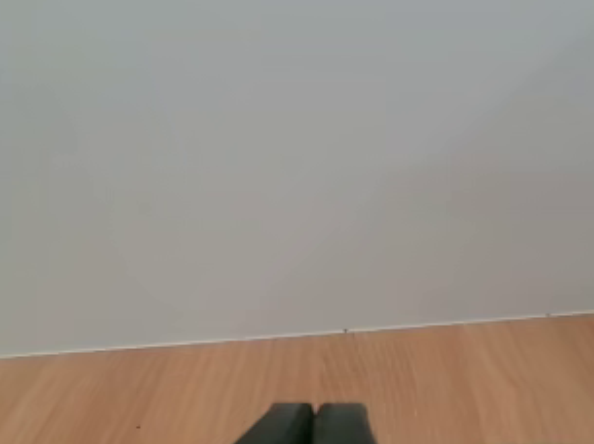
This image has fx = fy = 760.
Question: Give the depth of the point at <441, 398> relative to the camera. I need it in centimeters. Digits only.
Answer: 41.0

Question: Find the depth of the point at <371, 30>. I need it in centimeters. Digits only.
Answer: 43.7

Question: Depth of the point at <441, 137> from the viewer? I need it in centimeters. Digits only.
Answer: 45.8

